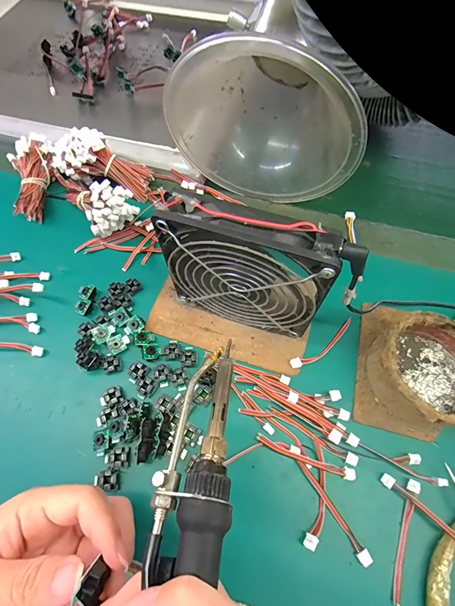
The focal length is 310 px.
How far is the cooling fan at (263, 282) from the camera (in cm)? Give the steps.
Edges: (152, 219), (357, 282)
Actual size: about 16.3 cm
Apparent size = sqrt((357 - 152)^2 + (282 - 219)^2) = 214 px
Distance from the camera = focal length * actual size / apparent size = 310 * 16.3 / 214 = 23.6 cm
